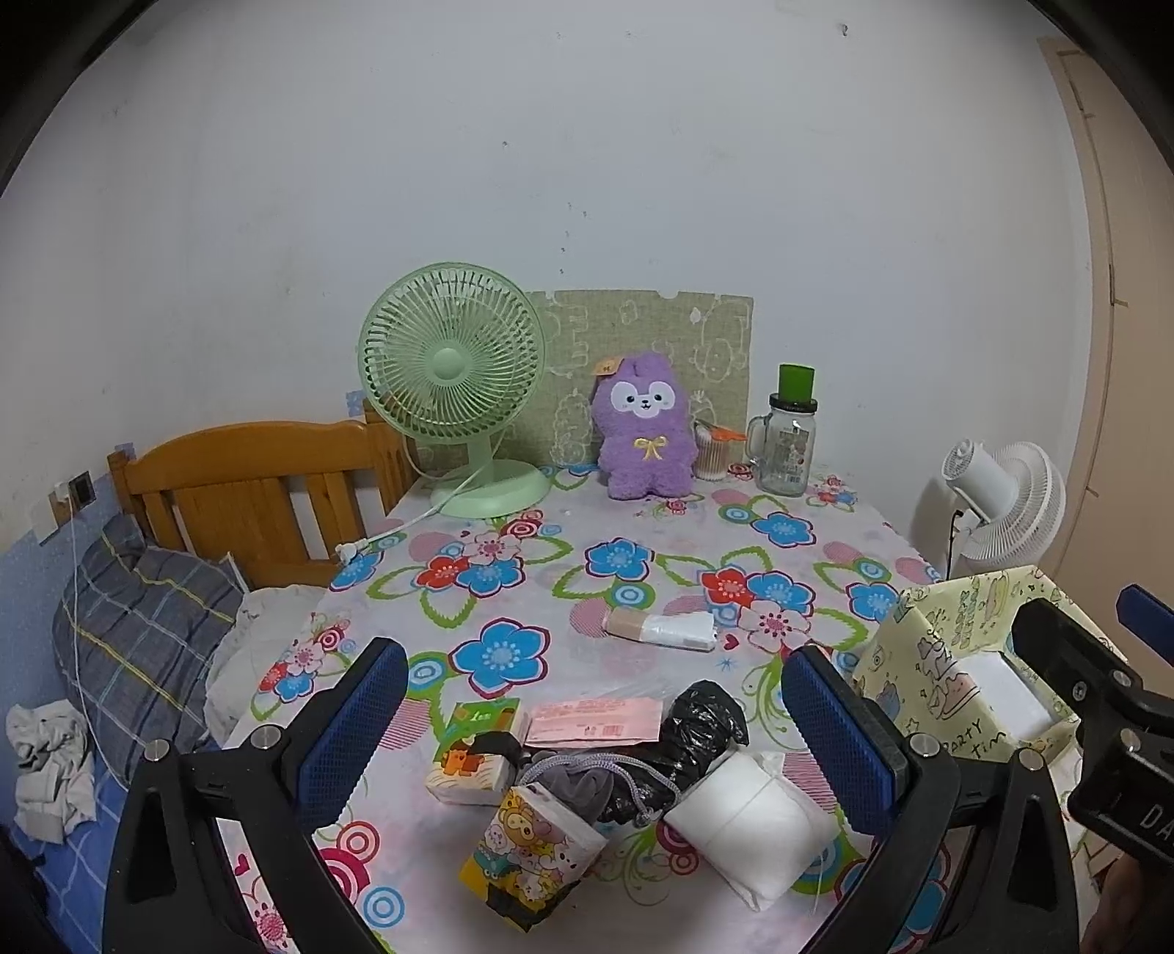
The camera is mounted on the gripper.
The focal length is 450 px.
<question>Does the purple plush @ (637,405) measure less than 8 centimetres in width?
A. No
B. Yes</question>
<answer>A</answer>
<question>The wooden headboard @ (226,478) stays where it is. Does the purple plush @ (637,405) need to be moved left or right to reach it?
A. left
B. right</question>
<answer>A</answer>
